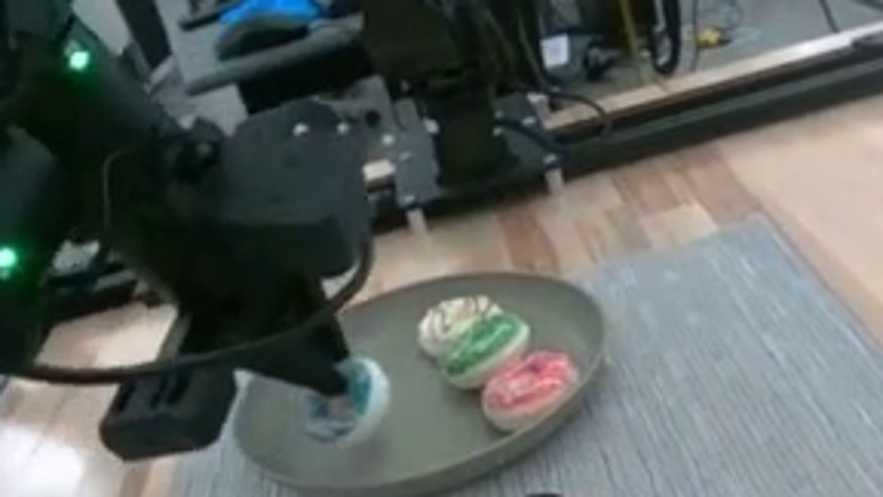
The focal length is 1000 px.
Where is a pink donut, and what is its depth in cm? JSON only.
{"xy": [535, 381], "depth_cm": 46.9}
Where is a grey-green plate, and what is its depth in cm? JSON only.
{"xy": [439, 449], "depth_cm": 47.5}
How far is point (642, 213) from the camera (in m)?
0.666
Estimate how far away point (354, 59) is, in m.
1.177
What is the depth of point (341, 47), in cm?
116.3
